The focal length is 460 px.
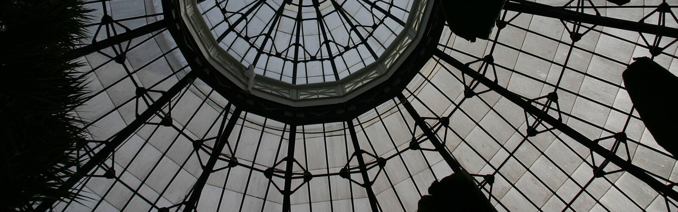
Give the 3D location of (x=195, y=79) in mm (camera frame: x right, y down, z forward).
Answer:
(-5903, -1076, 18859)

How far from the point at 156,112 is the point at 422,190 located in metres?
12.0

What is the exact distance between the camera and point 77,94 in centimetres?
808

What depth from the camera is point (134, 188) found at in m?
19.0

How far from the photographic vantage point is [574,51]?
59.9 ft

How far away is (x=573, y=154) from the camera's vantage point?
758 inches

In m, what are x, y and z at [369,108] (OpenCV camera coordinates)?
(1.34, 0.10, 19.91)

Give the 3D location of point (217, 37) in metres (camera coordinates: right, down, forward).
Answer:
(-5.29, -2.99, 19.84)

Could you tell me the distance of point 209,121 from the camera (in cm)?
1983

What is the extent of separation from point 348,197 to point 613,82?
39.5ft

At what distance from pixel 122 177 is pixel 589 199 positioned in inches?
770

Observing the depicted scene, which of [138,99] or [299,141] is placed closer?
[138,99]

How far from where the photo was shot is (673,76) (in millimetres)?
7980

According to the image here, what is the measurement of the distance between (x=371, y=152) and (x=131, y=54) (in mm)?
10930

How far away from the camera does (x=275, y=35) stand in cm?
2055

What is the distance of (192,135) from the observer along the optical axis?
19734 millimetres

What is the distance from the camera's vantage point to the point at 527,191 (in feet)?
65.9

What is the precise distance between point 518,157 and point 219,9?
47.3ft

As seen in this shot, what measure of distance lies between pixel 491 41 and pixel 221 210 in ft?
45.3

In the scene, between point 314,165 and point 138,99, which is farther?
point 314,165
